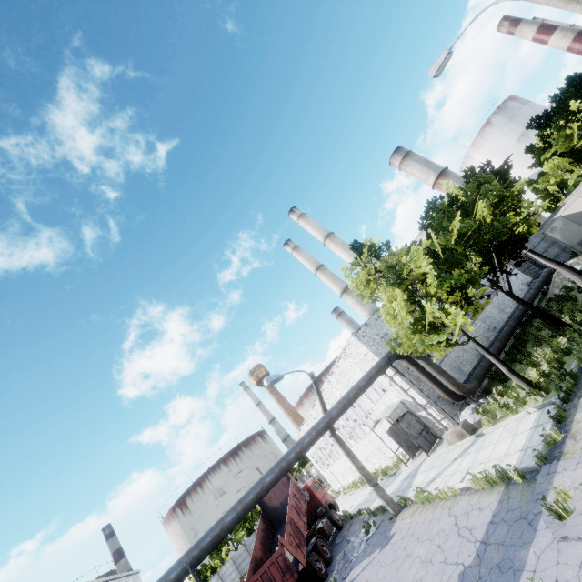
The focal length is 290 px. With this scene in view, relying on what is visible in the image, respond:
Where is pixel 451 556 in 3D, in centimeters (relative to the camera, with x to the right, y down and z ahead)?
(461, 761, 836)

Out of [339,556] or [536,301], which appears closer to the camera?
[339,556]

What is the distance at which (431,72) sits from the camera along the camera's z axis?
10.6 m

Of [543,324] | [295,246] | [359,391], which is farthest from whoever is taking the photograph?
[295,246]

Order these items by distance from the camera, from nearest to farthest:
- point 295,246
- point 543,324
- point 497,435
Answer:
point 497,435 < point 543,324 < point 295,246

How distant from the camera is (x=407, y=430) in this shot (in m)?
18.2

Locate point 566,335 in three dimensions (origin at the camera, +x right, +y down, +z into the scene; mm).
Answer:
(12522, 2001, 13203)

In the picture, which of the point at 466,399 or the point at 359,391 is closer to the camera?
the point at 359,391

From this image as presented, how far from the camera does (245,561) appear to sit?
54594 millimetres

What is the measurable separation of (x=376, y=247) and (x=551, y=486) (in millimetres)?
11091

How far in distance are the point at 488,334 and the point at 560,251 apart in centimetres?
1368

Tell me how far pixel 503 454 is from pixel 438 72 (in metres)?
13.8

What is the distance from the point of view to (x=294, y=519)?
16953 mm

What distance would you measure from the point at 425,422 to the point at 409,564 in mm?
9412

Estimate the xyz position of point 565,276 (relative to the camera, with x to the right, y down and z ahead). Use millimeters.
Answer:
(19256, -990, 20438)

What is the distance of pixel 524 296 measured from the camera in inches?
910

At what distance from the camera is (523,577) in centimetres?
593

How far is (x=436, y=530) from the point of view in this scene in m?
10.1

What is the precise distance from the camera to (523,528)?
6914mm

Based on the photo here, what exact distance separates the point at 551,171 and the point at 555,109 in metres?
8.49

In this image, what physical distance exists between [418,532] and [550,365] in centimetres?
861

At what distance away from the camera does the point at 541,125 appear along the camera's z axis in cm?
2480

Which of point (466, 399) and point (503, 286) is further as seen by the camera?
point (466, 399)
